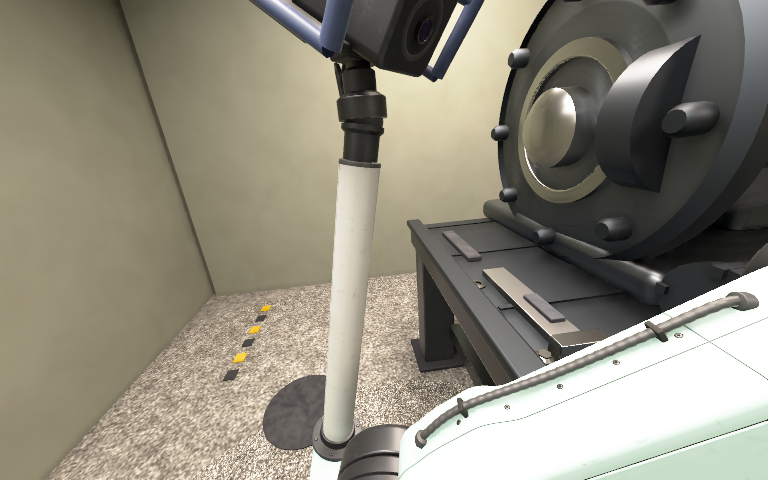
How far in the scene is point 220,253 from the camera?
260.3 centimetres

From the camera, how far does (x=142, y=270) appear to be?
1.928 m

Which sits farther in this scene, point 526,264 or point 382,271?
point 382,271

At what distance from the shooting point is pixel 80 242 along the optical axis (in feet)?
5.009

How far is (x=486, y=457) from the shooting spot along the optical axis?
182mm

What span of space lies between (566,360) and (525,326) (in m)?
0.583

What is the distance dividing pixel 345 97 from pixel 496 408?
0.322m

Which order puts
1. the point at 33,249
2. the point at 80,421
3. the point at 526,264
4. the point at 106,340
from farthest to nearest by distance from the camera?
the point at 106,340 → the point at 80,421 → the point at 33,249 → the point at 526,264

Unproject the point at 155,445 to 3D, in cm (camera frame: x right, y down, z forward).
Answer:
(-113.5, 102.1, 136.3)

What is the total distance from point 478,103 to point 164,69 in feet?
8.275

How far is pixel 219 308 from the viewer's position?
252.8 centimetres

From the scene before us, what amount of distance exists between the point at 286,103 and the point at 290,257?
53.92 inches

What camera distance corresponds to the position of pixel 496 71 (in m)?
2.339

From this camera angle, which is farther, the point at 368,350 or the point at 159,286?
the point at 159,286

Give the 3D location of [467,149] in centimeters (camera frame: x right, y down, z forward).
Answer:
(77.0, -83.5, 253.0)

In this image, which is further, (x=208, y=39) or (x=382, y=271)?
(x=382, y=271)

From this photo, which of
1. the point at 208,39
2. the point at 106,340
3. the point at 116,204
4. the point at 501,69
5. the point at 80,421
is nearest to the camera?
the point at 80,421

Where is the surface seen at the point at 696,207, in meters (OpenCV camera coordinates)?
(0.702, -0.073, 0.616)

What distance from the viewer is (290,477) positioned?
1.184 m

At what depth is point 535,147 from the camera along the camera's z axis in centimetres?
96.8

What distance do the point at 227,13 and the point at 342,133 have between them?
3.752 feet

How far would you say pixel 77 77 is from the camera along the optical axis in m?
1.614

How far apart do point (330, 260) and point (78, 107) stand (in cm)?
195.6
